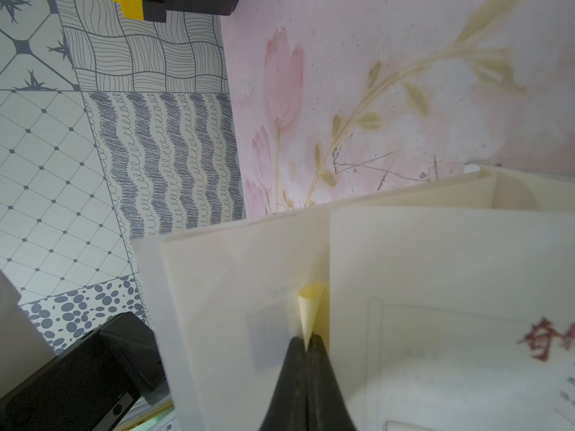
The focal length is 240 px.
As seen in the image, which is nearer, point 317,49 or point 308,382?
point 308,382

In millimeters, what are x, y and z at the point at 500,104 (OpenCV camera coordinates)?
(106, -51, 112)

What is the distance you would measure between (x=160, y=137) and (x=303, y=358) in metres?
0.555

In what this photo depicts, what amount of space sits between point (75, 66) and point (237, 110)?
276 millimetres

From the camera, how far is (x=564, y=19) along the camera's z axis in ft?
0.290

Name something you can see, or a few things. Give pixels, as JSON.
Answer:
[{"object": "sticky note", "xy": [312, 303]}]

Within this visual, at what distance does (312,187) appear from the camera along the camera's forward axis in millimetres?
288

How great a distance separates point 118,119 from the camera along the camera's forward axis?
0.485m

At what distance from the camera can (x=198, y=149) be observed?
563 mm

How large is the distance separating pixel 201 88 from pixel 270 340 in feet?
1.840

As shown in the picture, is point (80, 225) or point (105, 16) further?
point (80, 225)

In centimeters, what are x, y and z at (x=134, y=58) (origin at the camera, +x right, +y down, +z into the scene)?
(-28.6, -27.7, 47.2)

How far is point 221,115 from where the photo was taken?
56.7cm

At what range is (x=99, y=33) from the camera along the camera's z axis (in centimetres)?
44.2

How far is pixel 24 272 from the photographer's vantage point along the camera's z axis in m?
0.486

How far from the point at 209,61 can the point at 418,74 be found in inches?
20.09

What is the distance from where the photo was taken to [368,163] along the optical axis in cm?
20.0

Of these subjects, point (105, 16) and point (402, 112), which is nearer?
point (402, 112)
